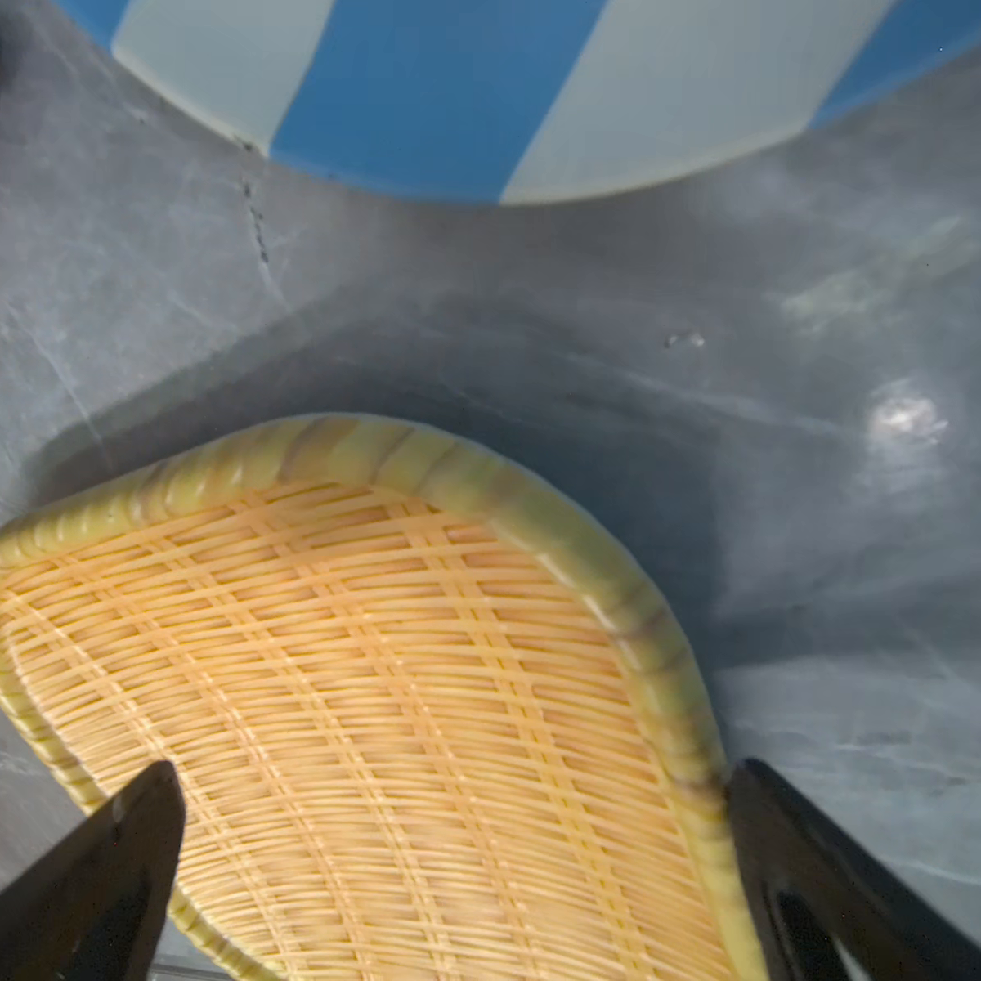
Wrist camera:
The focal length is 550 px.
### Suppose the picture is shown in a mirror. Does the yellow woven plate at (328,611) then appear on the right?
Yes.

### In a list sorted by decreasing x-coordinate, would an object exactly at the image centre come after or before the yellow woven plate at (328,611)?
Before.

